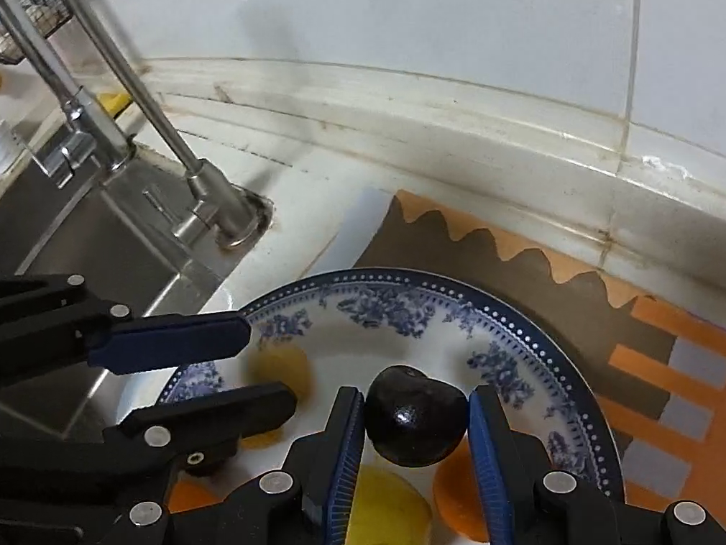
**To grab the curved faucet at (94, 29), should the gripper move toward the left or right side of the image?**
left

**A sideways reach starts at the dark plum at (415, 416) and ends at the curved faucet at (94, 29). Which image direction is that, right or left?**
left

